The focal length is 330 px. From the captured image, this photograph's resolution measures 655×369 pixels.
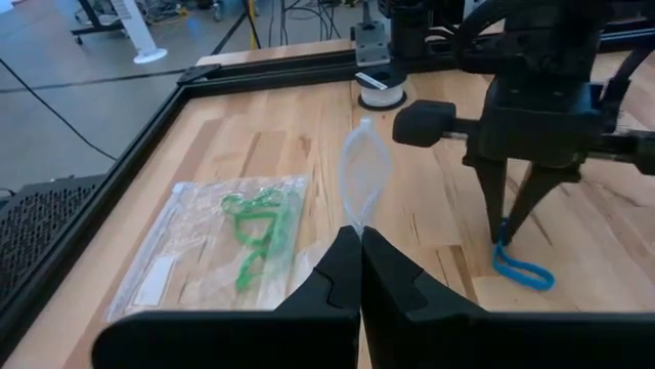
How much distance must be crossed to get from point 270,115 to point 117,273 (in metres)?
0.273

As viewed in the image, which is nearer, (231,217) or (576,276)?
(576,276)

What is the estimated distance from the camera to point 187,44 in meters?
3.054

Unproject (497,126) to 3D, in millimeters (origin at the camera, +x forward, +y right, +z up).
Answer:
(187, 95, 35)

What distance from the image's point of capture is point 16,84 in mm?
2930

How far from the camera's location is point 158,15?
353.1 cm

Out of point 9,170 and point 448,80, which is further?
point 9,170

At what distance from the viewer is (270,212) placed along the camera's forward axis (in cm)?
33.2

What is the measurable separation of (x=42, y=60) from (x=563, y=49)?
456.2 cm

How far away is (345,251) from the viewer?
3.29 inches

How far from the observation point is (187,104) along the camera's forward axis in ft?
1.766

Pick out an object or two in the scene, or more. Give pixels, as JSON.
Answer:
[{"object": "empty clear plastic bag", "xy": [364, 175]}]

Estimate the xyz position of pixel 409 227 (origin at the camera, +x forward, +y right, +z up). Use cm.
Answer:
(29.7, 7.1, -3.5)

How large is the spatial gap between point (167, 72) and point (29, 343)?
2791 mm

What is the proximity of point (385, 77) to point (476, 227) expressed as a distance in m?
0.254

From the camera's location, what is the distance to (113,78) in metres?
2.701

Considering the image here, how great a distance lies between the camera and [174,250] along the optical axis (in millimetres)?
315

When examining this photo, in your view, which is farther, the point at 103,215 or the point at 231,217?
the point at 103,215
